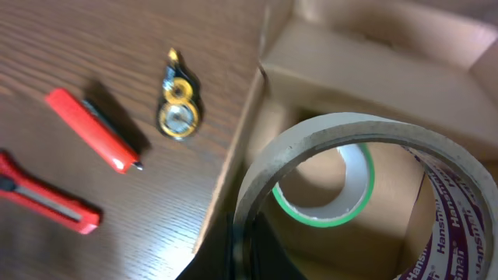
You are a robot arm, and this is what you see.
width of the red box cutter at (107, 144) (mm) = 23
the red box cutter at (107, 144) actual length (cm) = 10
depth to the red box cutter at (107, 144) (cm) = 24
